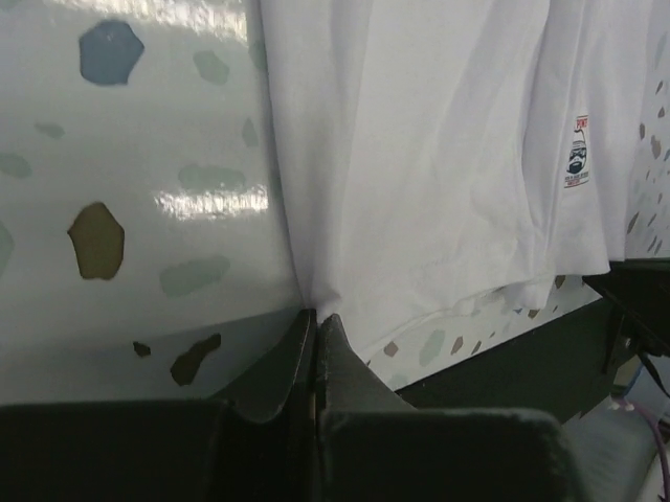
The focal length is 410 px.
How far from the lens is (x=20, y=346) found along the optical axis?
99mm

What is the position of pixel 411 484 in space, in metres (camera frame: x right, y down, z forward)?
(0.005, 0.017, 0.029)

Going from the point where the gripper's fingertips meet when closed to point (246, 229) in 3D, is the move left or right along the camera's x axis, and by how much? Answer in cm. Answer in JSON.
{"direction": "left", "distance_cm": 2.1}

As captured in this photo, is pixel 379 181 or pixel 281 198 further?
pixel 379 181

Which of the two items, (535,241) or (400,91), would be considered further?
(535,241)

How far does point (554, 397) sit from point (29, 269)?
0.353 metres

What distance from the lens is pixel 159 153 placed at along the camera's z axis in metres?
0.105

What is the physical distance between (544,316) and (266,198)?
0.759ft

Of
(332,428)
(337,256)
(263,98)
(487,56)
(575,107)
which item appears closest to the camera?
(332,428)

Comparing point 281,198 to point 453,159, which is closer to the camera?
point 281,198

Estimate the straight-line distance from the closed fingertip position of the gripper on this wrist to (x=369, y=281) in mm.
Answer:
26

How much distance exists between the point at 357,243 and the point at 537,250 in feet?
0.359

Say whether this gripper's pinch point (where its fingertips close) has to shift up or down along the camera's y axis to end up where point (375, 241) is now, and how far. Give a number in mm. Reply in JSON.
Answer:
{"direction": "up", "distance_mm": 30}

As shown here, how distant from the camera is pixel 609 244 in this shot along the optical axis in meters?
0.237

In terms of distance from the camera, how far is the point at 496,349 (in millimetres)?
252

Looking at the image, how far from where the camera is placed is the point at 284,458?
0.055 metres

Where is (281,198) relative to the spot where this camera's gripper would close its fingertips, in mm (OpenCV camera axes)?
(-11, -42, -18)

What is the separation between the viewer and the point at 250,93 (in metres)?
0.115

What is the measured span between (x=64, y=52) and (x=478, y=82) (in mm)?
144

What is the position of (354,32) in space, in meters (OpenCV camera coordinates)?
(0.004, -0.068, 0.124)

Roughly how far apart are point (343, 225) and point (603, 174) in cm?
16.8

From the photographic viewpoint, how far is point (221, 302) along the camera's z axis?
0.423 feet

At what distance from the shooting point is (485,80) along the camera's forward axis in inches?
6.63

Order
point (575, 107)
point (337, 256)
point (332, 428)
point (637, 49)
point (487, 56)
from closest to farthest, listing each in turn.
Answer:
point (332, 428) → point (337, 256) → point (487, 56) → point (575, 107) → point (637, 49)

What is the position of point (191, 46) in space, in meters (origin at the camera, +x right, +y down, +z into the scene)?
(-0.038, -0.053, 0.102)

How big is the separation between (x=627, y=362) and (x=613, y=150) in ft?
0.966

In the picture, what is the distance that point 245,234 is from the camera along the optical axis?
5.01 inches
